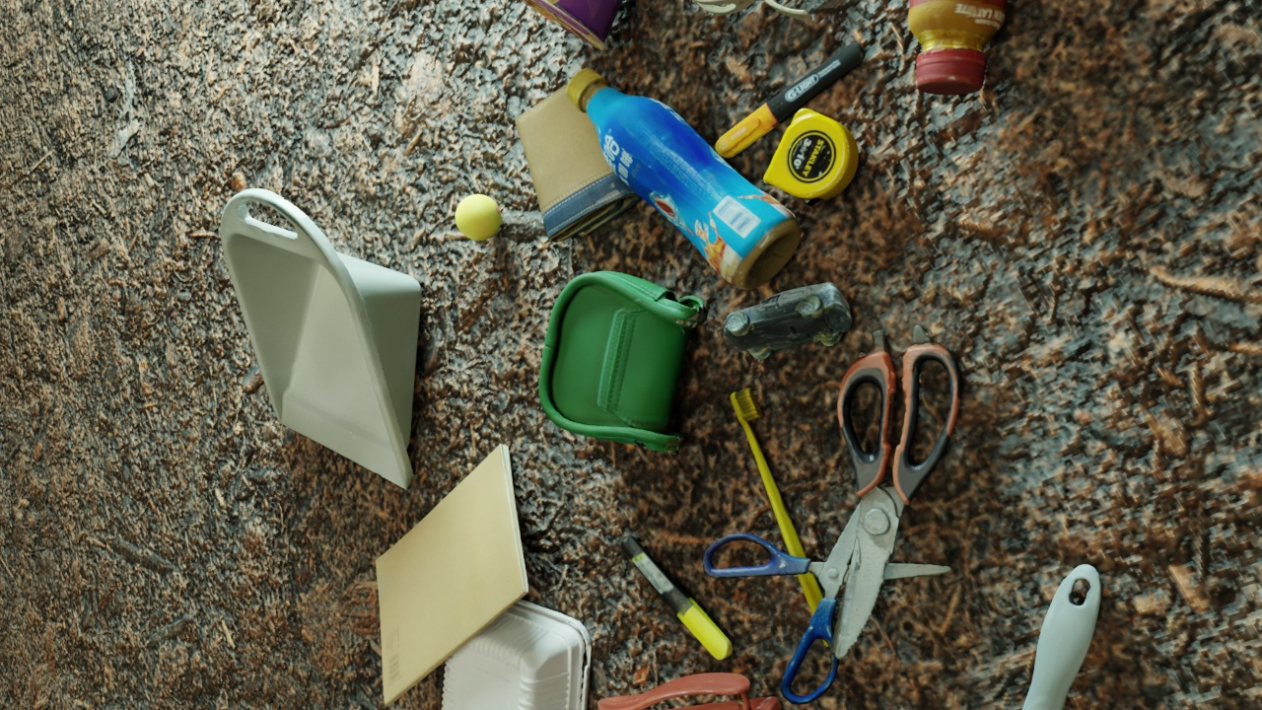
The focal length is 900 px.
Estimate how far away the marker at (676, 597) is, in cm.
70.7
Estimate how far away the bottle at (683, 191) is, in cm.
66.7
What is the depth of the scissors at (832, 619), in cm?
62.4
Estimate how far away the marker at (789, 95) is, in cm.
64.3
